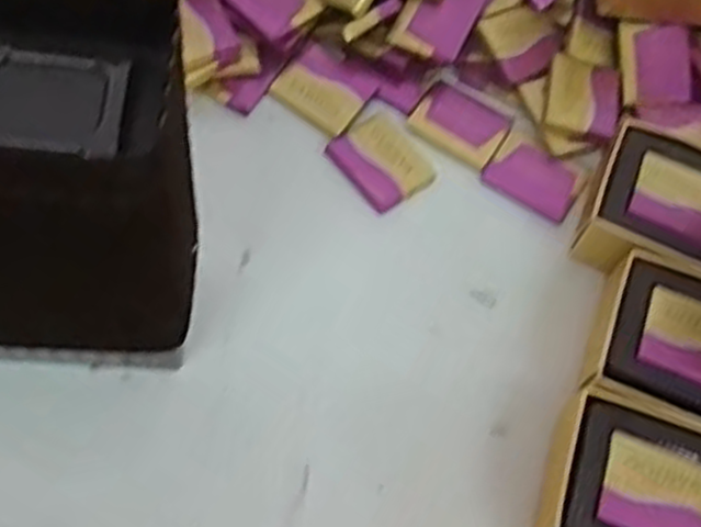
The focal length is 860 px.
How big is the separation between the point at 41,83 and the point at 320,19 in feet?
0.634

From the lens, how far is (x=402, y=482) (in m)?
0.314

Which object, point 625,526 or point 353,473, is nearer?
point 625,526

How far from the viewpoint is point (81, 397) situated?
31.9 centimetres

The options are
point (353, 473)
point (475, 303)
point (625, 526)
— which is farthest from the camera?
point (475, 303)

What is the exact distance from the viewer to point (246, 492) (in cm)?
30.7

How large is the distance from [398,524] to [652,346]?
11.3 cm

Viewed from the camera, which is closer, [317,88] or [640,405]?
[640,405]

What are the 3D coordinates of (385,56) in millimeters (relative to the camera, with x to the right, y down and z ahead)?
(16, -92, 387)

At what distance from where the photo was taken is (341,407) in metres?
0.325

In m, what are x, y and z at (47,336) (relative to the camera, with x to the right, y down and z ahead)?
(-0.104, 0.025, 0.295)

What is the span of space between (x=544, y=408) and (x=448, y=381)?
3.8cm

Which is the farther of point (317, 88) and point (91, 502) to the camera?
point (317, 88)

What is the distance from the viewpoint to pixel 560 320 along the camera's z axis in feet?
1.149

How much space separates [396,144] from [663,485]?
0.174 metres

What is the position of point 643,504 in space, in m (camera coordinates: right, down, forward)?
(0.098, 0.081, 0.288)

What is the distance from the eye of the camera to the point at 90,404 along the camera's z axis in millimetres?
318

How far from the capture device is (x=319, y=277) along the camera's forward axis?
349 mm

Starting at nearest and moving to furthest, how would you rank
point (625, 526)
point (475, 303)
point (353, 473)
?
1. point (625, 526)
2. point (353, 473)
3. point (475, 303)

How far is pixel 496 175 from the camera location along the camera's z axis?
1.236ft

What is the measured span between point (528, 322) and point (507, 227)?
0.043 metres

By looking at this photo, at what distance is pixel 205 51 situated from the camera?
1.199 feet

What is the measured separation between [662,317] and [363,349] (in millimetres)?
113
